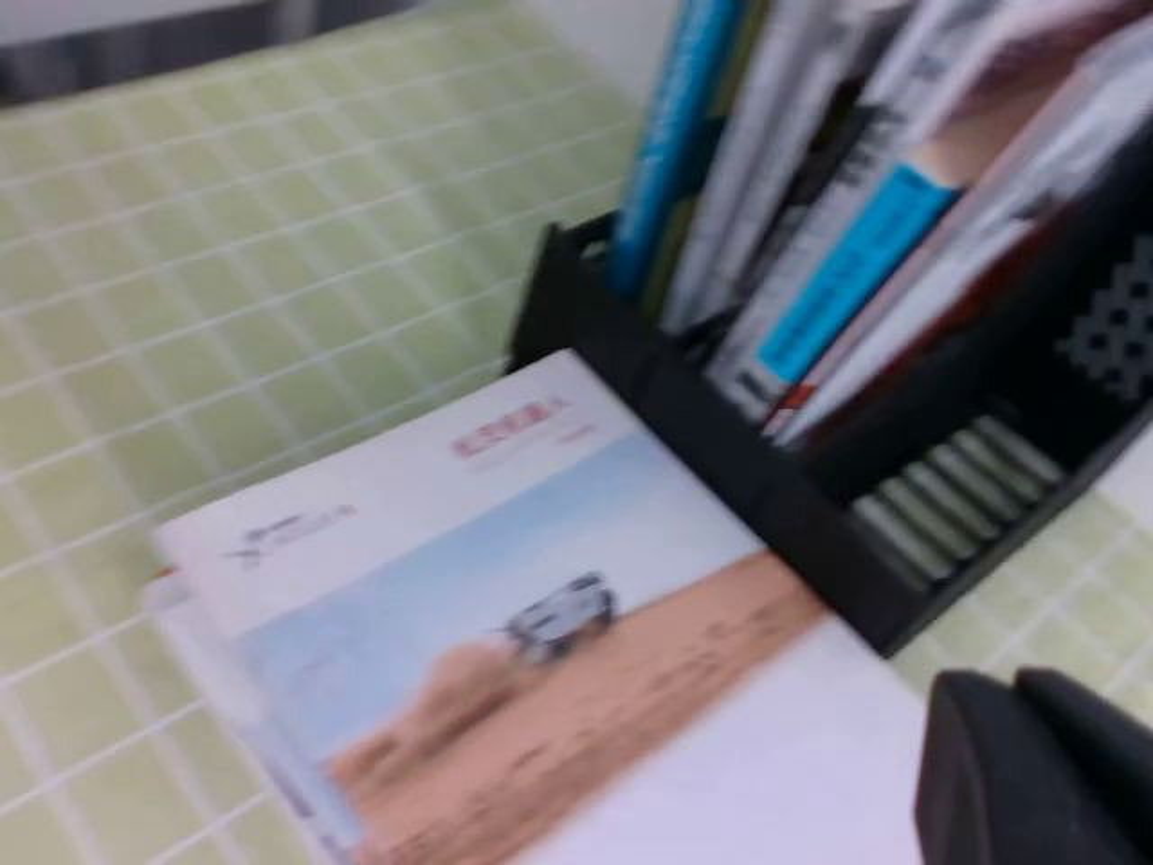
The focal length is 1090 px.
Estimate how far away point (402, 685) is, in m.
0.38
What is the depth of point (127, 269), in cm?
54.5
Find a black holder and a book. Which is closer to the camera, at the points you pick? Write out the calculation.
Black holder: pixel (1054, 364), depth ≈ 60.9 cm
Book: pixel (490, 635), depth ≈ 39.8 cm
Depths: 39.8 < 60.9
Closer to the camera: book
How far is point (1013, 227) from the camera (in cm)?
41.3
